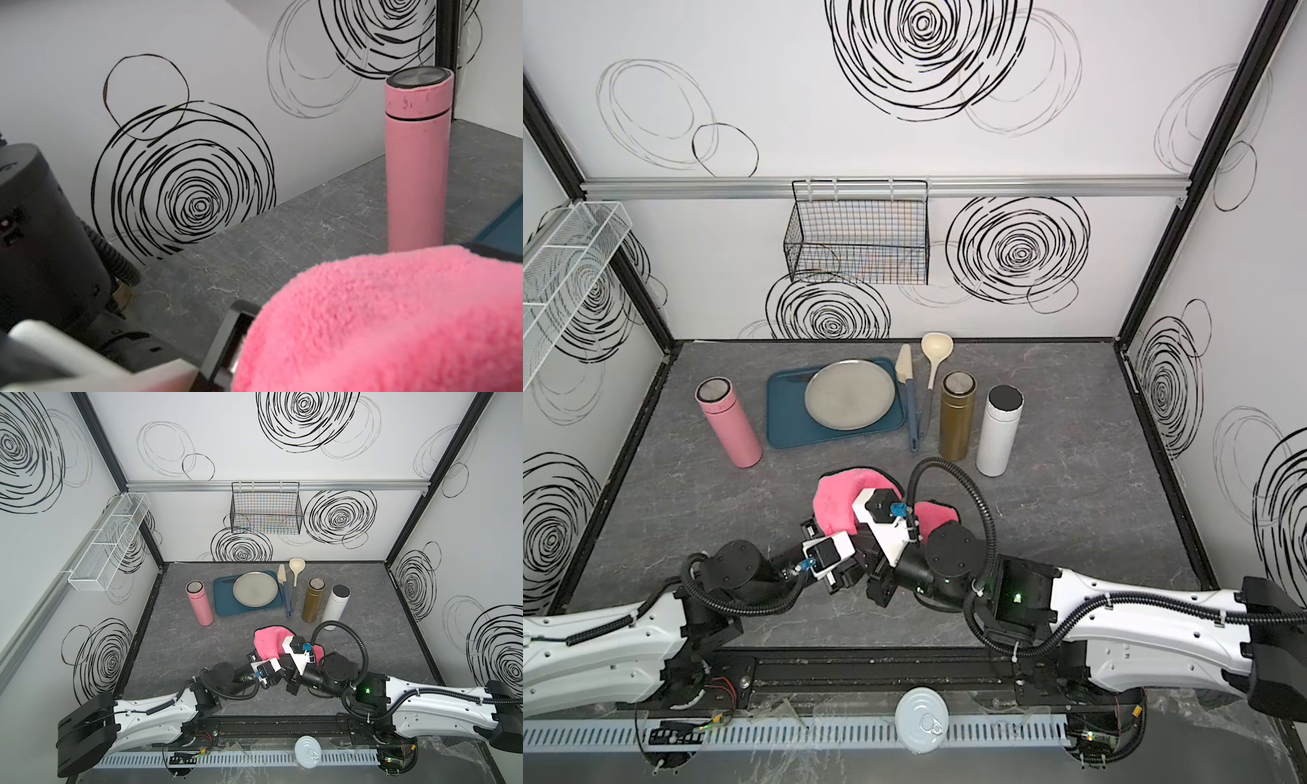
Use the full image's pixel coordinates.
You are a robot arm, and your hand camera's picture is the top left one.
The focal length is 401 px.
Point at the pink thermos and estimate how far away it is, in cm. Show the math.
Position in the image: (416, 159)
Edge pixels: (386, 158), (449, 158)
Size in the image = 449 - 386 = 63 px
Real size: about 6.4 cm
Distance from the camera = focal length * real size / size in the image = 401 * 6.4 / 63 = 40.7 cm
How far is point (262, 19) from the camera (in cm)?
61.9
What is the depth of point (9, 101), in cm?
51.6
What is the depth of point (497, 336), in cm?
6.3
